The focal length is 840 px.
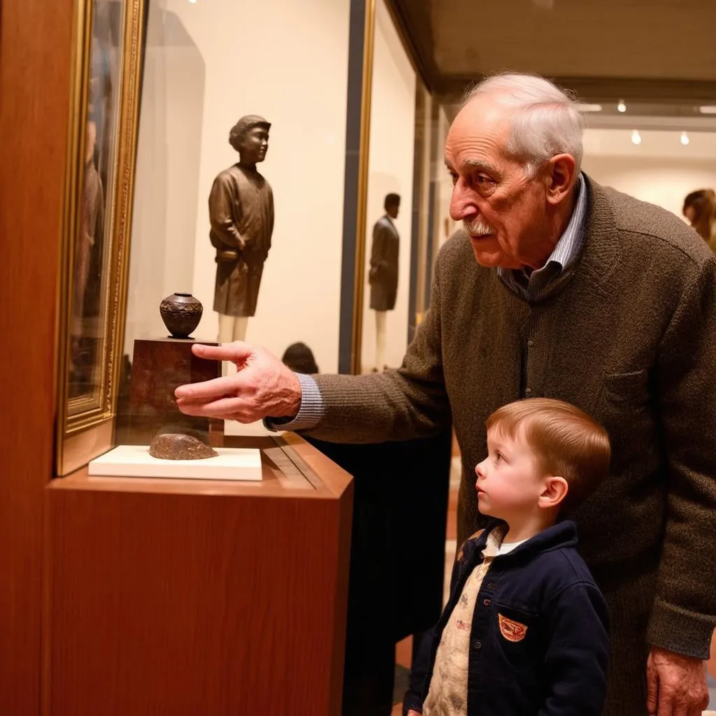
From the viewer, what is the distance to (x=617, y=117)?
10.2ft

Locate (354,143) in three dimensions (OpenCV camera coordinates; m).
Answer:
(-0.01, -0.94, 3.68)

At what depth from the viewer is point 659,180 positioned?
128 inches

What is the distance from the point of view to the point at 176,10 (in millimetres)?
2322

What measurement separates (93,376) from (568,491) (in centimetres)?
86

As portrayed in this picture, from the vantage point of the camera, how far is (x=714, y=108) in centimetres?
311

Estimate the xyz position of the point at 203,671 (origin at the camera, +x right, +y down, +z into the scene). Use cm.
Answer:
(-24, 50, 133)

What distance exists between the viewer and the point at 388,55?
371 cm

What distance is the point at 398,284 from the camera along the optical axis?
13.8 ft

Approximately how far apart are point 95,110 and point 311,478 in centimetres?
73

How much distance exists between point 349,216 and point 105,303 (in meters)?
2.25

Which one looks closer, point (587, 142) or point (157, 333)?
point (157, 333)

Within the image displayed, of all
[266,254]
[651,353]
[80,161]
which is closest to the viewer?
[80,161]

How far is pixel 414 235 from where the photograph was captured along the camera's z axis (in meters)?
4.20

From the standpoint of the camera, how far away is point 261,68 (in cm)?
310

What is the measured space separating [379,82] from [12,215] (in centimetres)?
276

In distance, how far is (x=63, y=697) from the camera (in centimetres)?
132

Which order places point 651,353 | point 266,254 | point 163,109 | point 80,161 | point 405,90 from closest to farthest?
1. point 80,161
2. point 651,353
3. point 163,109
4. point 266,254
5. point 405,90

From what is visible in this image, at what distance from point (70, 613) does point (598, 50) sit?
2.64 meters

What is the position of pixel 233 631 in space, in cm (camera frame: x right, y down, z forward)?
(-20, 43, 133)

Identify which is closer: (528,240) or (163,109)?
(528,240)

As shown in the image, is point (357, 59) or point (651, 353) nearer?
point (651, 353)

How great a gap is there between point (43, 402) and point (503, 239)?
34.3 inches
